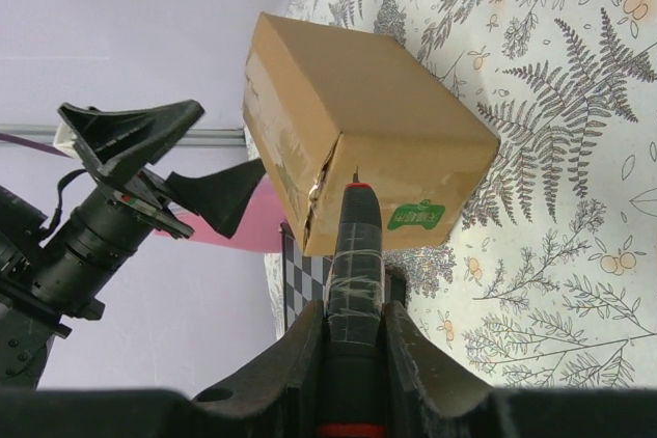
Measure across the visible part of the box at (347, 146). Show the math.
Real size ≈ 18.4 cm
Edge pixels: (249, 128), (485, 171)
Size in the image = √((485 − 249)² + (171 − 128)²) = 240 px
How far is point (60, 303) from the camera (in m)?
0.369
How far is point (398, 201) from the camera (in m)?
0.295
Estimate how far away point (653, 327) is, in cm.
21.4
